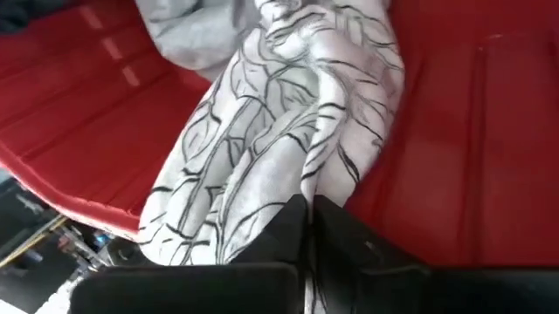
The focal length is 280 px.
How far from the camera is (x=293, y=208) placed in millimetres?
91

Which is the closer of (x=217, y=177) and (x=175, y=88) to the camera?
(x=217, y=177)

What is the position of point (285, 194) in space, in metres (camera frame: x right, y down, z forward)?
(0.001, 0.014, 0.114)

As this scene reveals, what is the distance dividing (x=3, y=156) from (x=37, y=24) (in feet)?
0.365

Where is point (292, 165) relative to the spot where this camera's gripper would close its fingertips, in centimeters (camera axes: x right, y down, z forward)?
(-0.6, -1.7, 1.0)

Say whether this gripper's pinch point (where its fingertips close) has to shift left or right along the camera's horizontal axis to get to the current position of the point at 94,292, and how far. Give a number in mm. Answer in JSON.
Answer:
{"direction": "left", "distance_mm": 34}

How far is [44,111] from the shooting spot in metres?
0.241

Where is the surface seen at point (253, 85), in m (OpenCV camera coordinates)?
(-0.017, -0.045, 0.171)

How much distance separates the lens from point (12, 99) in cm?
22.6

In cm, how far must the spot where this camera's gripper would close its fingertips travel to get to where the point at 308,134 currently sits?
3.4

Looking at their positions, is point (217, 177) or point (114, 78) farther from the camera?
point (114, 78)

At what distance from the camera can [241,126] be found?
0.160m

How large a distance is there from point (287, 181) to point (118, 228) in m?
0.143

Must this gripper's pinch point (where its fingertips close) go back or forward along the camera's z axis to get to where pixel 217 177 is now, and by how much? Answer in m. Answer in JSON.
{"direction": "forward", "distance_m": 0.039}

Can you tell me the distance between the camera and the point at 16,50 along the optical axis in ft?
0.734

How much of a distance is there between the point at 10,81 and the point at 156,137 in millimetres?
115

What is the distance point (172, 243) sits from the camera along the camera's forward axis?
0.457 ft

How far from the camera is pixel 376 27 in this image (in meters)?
0.165

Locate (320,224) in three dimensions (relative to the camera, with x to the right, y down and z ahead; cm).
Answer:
(1.2, 2.0, 8.6)

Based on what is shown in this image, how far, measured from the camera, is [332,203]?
0.095 metres

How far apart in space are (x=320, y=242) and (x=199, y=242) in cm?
6.5

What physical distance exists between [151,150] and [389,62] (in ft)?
0.684

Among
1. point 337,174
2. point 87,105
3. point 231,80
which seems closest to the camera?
point 337,174

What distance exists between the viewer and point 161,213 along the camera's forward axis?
0.154 meters

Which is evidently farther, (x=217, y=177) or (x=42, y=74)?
(x=42, y=74)

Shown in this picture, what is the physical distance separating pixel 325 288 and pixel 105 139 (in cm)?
25.8

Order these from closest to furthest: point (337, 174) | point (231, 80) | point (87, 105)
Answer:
point (337, 174), point (231, 80), point (87, 105)
